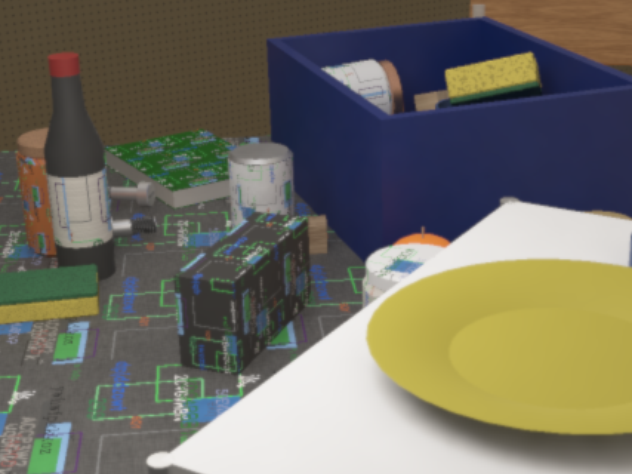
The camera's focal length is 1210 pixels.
### How far into the scene is the box at (243,292), counting from the camera (cm)?
104.1 centimeters

### Where along the depth axis is the sponge at (40,295), counting from the camera (cm)?
116.3 centimeters

### How far off is the bottle at (76,175) from whoever took this picture (cm)?
121.0 centimeters

